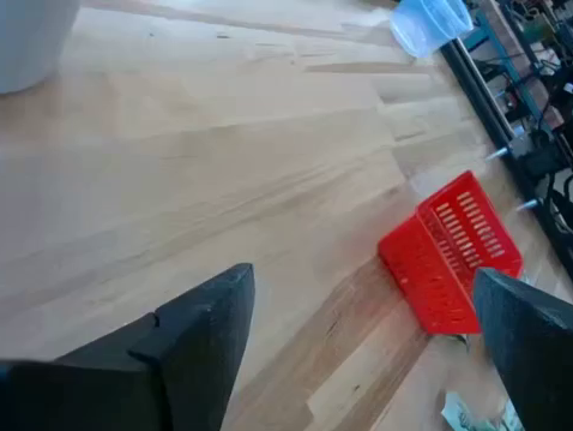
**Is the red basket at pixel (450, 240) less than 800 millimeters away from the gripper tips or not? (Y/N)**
Y

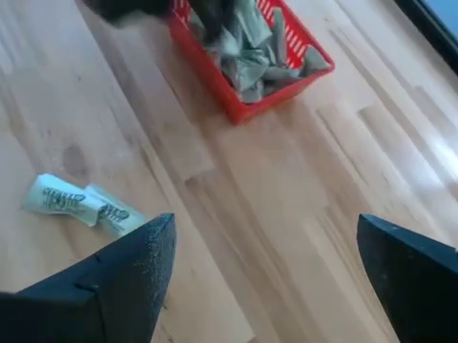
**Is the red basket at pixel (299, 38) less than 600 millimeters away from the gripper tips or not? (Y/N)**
Y

